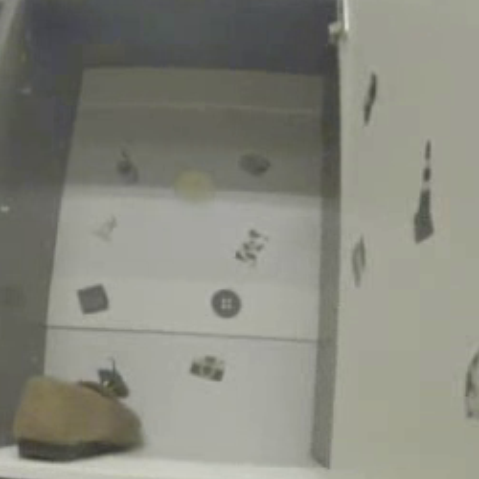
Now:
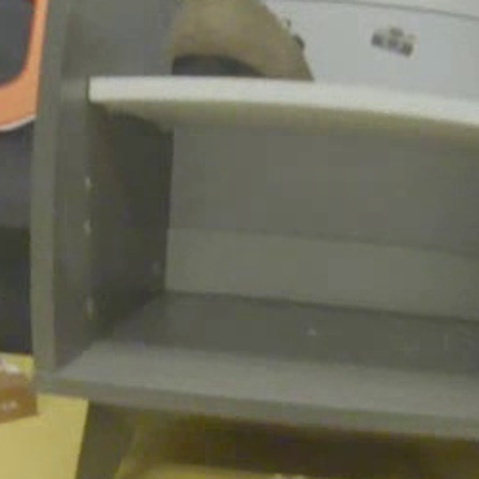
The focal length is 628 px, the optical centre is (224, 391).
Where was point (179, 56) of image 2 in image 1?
[22, 439]
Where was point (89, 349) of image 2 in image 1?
out of view
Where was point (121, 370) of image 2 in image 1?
out of view
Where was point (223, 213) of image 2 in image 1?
out of view
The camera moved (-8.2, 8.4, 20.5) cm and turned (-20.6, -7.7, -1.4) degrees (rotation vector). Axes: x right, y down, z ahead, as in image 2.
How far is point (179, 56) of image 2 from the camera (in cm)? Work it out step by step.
In image 1: (22, 439)
Lens distortion: too large to triangulate
Depth ~ 35.4 cm
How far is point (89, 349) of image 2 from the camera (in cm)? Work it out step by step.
In image 1: out of view, so can't triangulate
Depth ~ 44.2 cm
